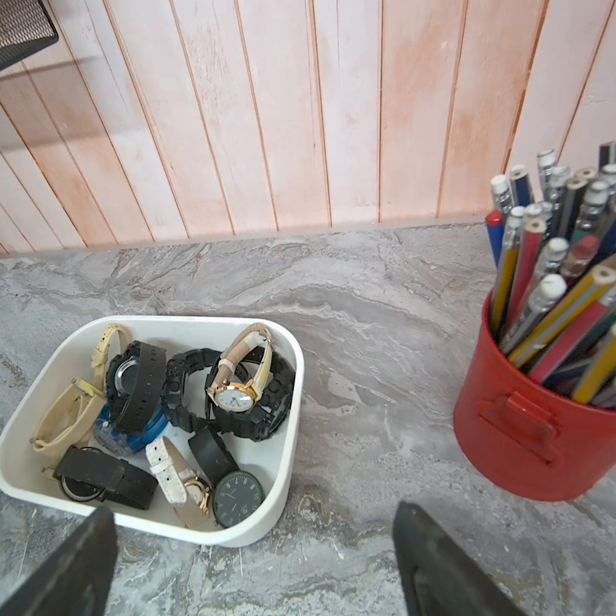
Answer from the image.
Is the closest approach of the TCP's axis to the thin cream-strapped watch at column 235, row 397 within 3.9 cm? Reply YES or NO.
=> NO
How far away from the fingertips is the black watch at column 138, row 393? Measure in centimeters. Answer in a sentence.
=> The distance from the fingertips to the black watch at column 138, row 393 is 21.4 cm.
If the hand keeps moving straight where it points, how far until the fingertips are level with the thin cream-strapped watch at column 235, row 397? Measure in centimeters. Answer in a sentence.
=> Along where the gripper points, the separation between its tips and the thin cream-strapped watch at column 235, row 397 is 15.9 cm.
Compute the distance from the fingertips to the red cup. Measure in centimeters. Reply in plain English.
=> Straight-line range from the fingertips to the red cup: 18.3 cm.
